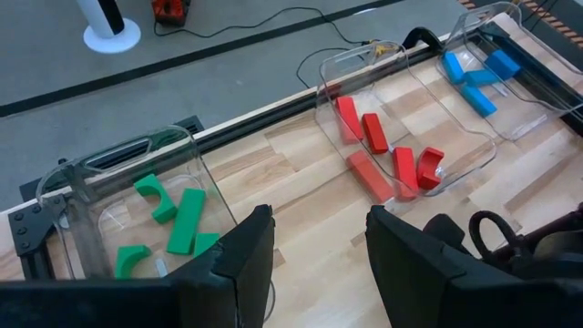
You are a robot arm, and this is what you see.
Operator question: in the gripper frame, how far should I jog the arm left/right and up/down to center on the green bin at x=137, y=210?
left: 232 mm; down: 143 mm
